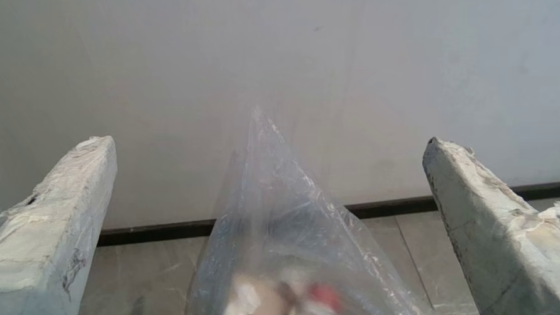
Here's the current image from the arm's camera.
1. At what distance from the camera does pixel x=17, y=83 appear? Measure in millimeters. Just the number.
547
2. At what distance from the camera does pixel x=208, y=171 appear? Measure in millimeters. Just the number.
754
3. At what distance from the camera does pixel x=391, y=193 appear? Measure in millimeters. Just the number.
901
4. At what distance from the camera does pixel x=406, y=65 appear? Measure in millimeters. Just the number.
646
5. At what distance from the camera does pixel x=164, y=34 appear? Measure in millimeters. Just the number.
536
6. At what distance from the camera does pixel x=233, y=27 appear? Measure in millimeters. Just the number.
548
